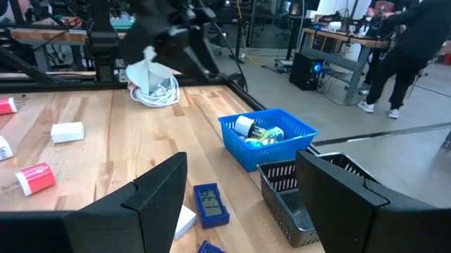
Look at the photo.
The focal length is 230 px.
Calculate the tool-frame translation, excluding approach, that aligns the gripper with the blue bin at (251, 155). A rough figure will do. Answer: 31 millimeters to the right / 116 millimeters down
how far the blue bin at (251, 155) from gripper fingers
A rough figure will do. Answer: 259 millimeters
